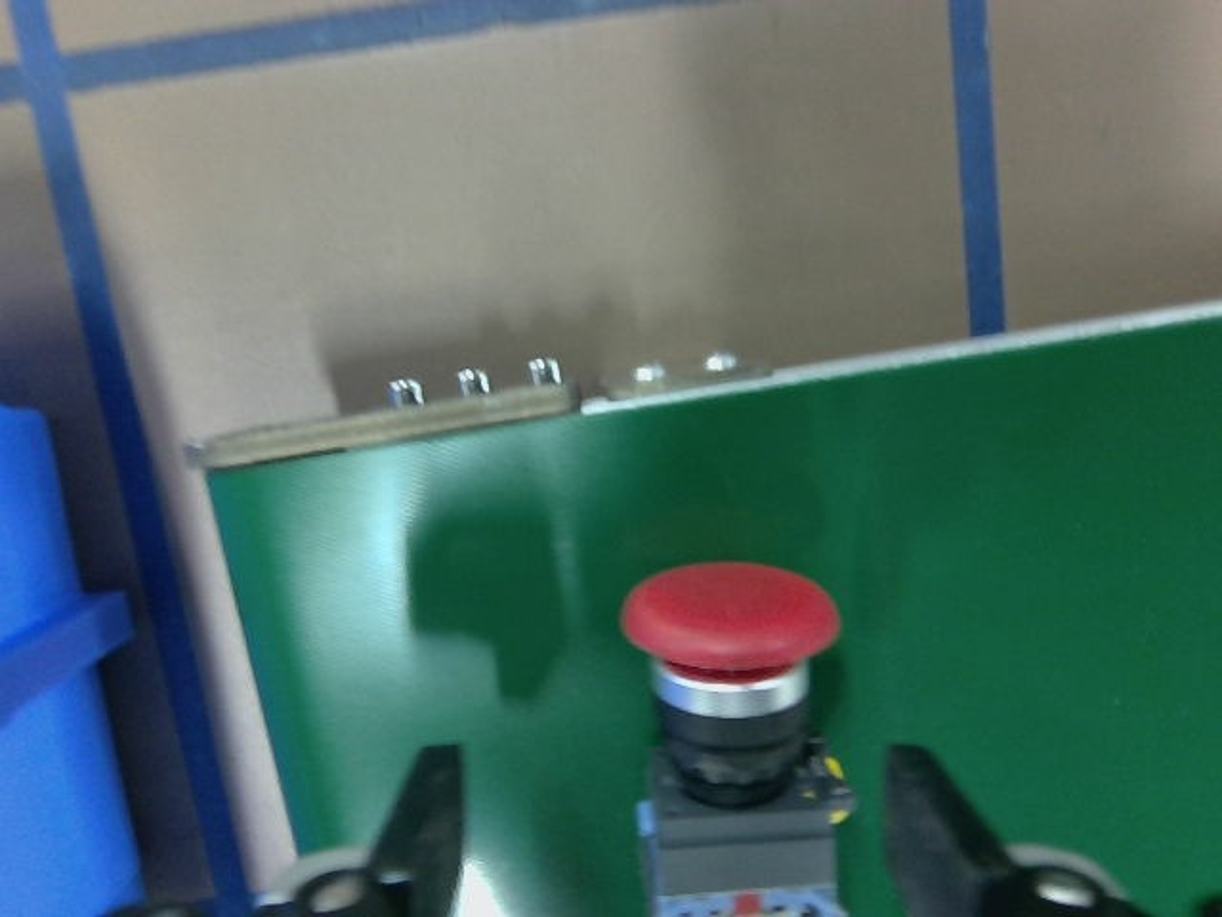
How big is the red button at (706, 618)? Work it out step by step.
Physical size ≈ 4.5 cm
Edges: (623, 618), (839, 618)
Apparent size = 839 - 623 = 216 px
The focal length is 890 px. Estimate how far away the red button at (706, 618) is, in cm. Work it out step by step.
Distance from the camera = focal length · physical size / apparent size = 890 · 4.5 / 216 = 18.5 cm
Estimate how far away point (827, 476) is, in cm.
18.2
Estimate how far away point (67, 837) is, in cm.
23.0
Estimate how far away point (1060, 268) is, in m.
0.24
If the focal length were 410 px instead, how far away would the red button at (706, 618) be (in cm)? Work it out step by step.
Distance from the camera = focal length · physical size / apparent size = 410 · 4.5 / 216 = 8.5 cm
